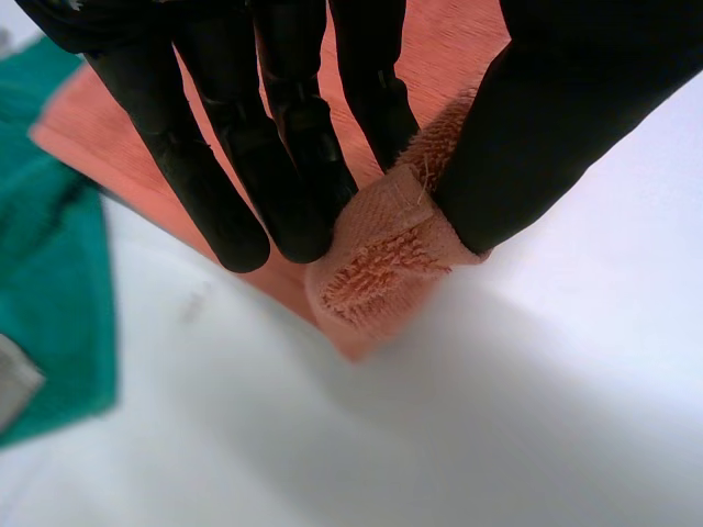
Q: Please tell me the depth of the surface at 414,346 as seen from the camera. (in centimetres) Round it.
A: 22 cm
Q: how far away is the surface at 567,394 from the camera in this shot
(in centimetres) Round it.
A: 21 cm
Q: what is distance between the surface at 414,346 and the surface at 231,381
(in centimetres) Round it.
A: 10 cm
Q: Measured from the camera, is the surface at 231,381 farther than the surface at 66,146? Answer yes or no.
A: no
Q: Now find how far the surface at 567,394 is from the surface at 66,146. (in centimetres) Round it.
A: 32 cm
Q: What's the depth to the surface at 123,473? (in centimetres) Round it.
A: 22 cm
